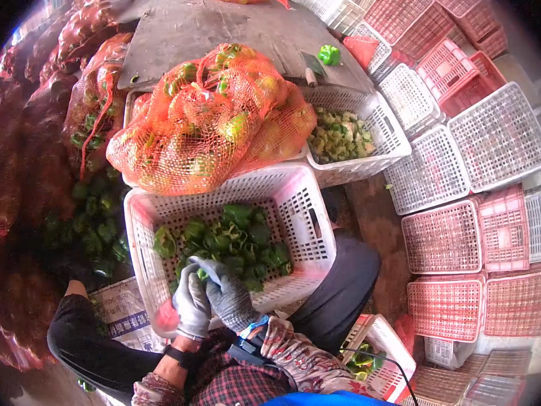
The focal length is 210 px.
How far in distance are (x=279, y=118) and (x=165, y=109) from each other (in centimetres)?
25.7

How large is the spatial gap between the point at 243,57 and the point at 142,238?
0.586 metres

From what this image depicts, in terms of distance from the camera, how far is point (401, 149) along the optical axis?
2.566 feet

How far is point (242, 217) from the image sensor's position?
2.493 feet

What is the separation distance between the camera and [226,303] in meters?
0.330

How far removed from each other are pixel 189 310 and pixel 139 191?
0.322 meters

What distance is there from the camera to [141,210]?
1.779 feet

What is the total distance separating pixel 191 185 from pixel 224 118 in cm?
14.5

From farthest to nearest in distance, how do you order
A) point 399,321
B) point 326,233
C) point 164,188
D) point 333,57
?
point 399,321 → point 333,57 → point 326,233 → point 164,188

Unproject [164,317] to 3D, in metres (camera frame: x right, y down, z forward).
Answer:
(-0.298, 0.312, 0.462)

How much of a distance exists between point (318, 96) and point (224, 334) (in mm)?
937

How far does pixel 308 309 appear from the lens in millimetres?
432

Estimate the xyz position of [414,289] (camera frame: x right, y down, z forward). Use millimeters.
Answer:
(855, 480, 928)

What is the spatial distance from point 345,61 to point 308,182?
0.645 metres

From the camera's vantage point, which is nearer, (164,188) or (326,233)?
(164,188)

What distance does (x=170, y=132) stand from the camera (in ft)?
1.132

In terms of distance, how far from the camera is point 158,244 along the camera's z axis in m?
0.641

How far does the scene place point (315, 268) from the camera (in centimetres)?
68.7

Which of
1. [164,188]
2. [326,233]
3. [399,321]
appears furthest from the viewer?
[399,321]

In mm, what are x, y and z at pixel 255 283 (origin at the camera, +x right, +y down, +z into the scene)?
(-55, 292, 715)

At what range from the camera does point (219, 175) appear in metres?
0.399

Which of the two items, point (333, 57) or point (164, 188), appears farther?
point (333, 57)
